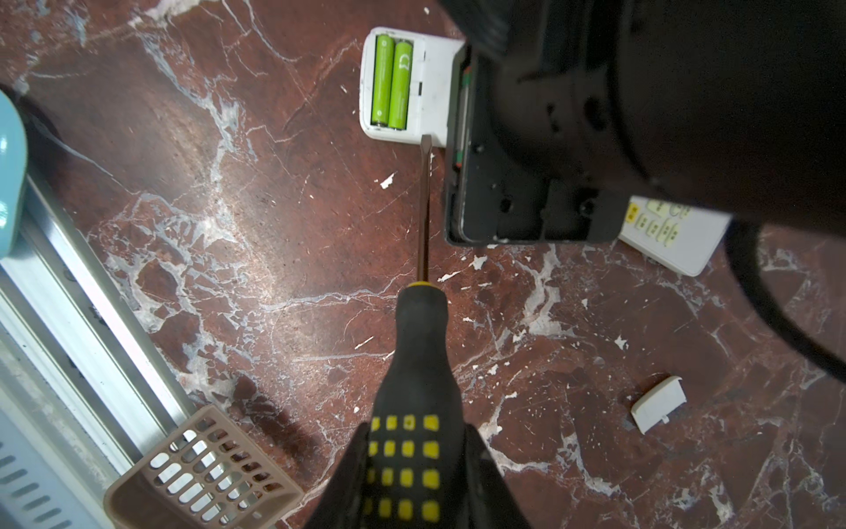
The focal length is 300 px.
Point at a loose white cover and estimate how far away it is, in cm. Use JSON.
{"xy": [660, 402], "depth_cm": 25.9}
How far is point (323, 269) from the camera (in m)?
0.200
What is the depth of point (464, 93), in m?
0.104
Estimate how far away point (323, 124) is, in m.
0.184
